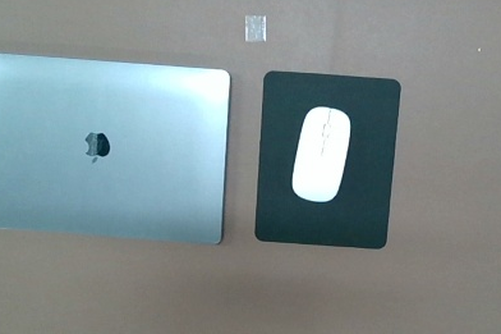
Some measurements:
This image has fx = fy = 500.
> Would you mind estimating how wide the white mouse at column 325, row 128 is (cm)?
Roughly 6.0 centimeters
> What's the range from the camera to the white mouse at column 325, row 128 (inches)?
Roughly 23.5 inches
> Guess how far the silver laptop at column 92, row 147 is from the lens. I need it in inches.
Roughly 23.4 inches
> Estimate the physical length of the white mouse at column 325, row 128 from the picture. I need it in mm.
Roughly 115 millimeters
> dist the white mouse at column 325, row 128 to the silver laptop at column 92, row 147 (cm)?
Roughly 28.0 centimeters
